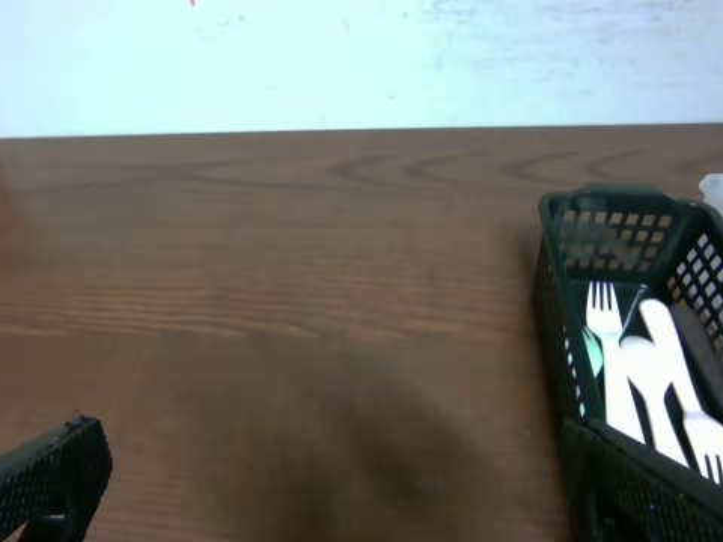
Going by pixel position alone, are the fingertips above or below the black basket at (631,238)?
Below.
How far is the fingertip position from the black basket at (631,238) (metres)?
~0.394 metres.
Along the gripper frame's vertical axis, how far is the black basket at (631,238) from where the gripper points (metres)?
0.078 metres down.
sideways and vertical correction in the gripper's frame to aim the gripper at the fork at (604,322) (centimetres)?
21.7 centimetres right and 13.3 centimetres down.
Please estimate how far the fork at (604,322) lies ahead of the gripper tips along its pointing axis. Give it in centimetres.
~25.6 centimetres.
